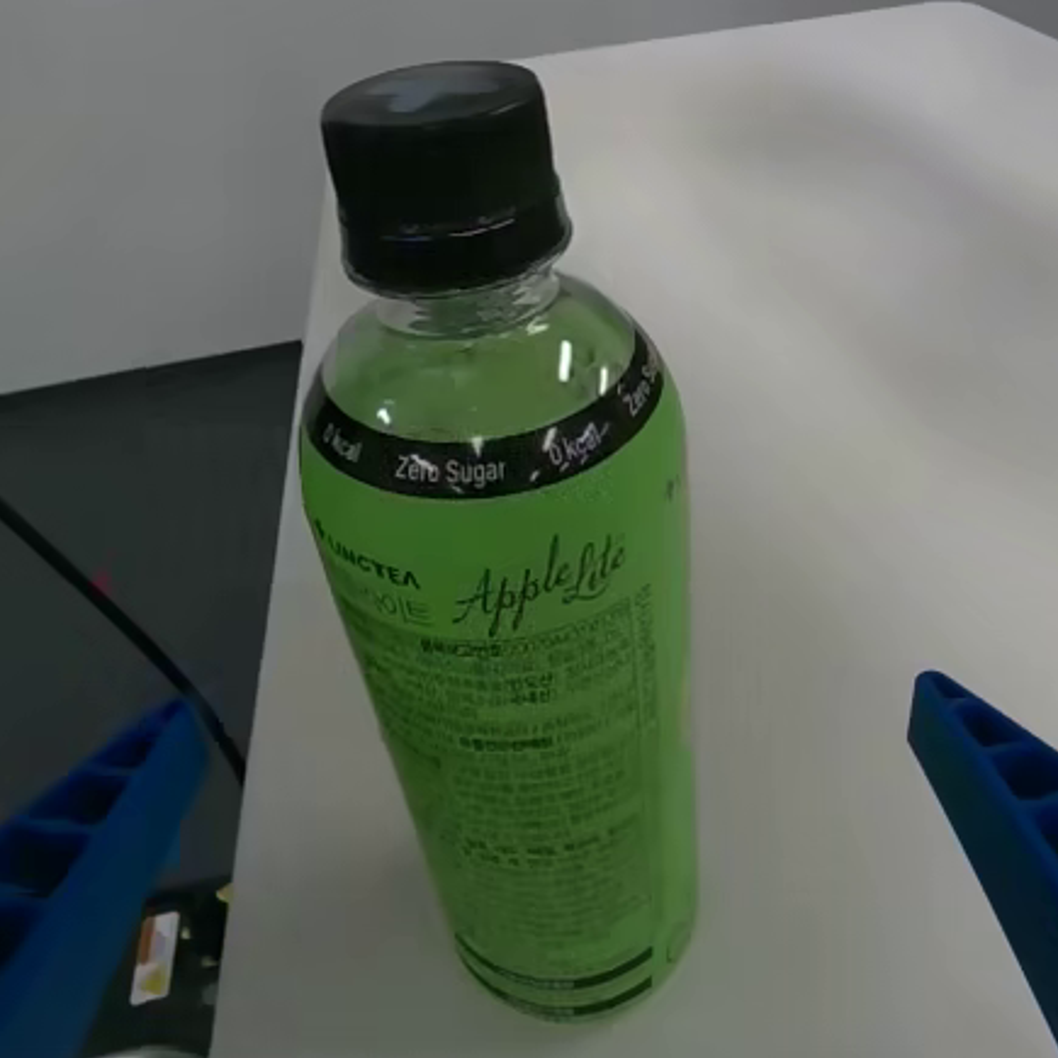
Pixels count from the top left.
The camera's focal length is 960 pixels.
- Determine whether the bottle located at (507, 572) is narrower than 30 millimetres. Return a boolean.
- False
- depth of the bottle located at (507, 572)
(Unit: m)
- 0.132 metres.
